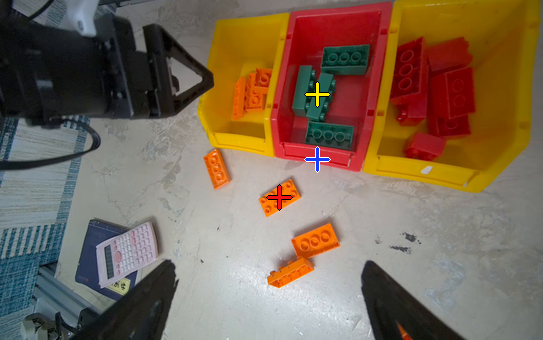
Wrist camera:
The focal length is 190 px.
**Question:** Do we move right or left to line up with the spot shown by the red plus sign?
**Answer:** Right.

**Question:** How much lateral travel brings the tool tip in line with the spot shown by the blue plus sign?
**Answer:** 71 mm to the right.

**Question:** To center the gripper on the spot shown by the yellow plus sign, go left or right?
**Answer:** Right.

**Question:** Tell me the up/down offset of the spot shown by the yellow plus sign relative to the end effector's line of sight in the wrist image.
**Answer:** 52 mm up.

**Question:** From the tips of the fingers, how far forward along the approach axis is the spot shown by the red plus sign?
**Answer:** 192 mm.

